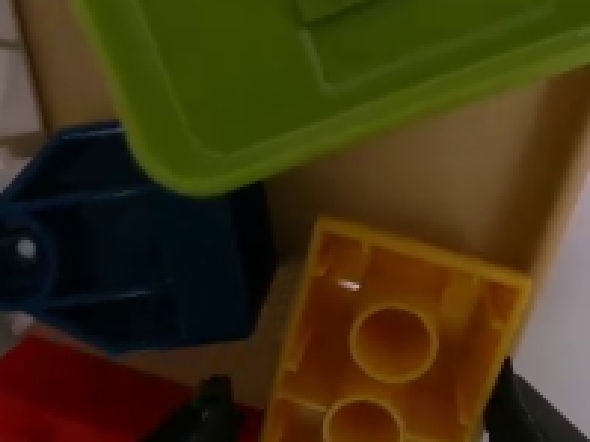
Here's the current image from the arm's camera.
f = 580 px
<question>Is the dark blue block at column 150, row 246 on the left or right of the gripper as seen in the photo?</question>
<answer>I'd say left.</answer>
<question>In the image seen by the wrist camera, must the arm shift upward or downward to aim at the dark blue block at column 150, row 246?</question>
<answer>Move the hand up.</answer>
